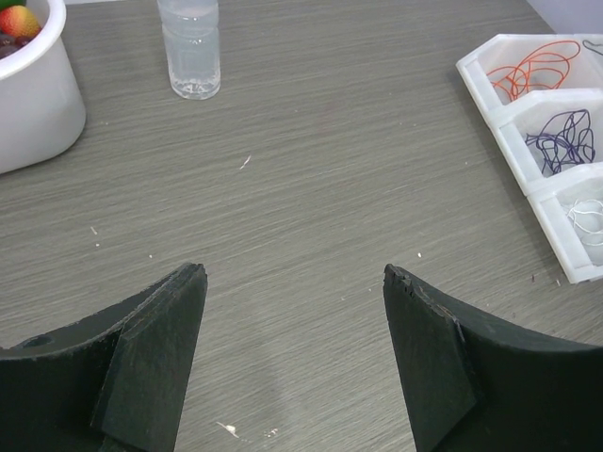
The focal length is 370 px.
- How far off is point (34, 209) from whoever took this picture? [meters]
= 0.386
- How far is point (482, 86) from where the picture was taken? [meters]
= 0.537
- Point (265, 114) is how far from the camera? [meters]
= 0.494
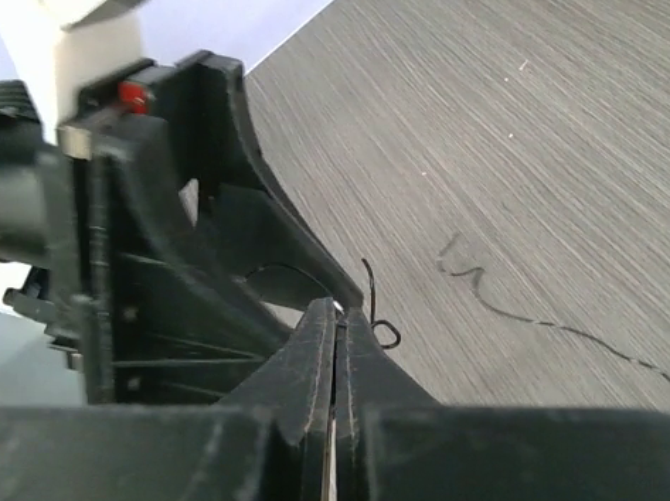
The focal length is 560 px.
- How far off is point (33, 456) from whoever took this picture? [meters]
= 0.033
- How far is point (439, 374) from where the picture was taken? [meters]
= 0.372
- Point (29, 96) is how far from the camera? [meters]
= 0.189
